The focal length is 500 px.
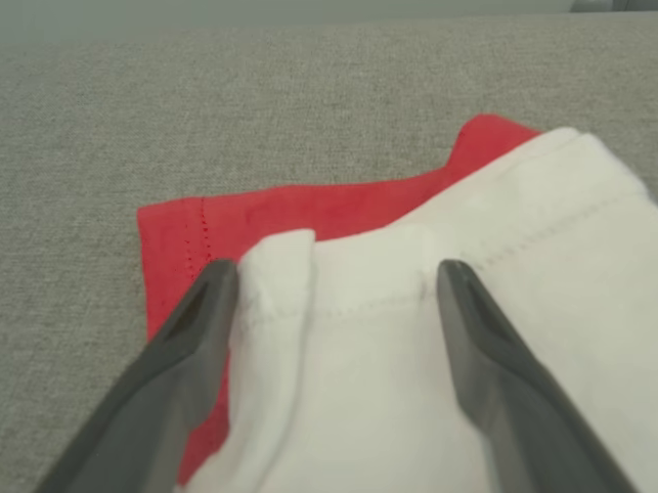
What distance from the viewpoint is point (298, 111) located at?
0.609 feet

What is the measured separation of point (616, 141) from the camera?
0.518 feet

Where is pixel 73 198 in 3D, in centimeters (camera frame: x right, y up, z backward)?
(-8.5, 1.6, -16.4)

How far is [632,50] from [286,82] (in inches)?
5.52

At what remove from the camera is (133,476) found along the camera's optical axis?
65 mm

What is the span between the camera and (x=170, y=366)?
0.08 metres

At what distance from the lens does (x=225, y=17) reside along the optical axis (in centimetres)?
52.7

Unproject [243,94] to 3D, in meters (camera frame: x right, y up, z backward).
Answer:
(-0.034, 0.060, -0.197)

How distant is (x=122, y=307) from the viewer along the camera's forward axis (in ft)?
0.44

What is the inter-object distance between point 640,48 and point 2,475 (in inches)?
10.04

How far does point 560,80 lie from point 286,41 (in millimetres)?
117

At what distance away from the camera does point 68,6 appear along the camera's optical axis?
1.739 feet

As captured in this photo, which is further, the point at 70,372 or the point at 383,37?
the point at 383,37

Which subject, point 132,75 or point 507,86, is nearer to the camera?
point 507,86

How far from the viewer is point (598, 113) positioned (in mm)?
170

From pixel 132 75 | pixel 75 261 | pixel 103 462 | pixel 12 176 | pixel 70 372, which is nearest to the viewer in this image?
pixel 103 462

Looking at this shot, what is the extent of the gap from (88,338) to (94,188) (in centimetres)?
6.0
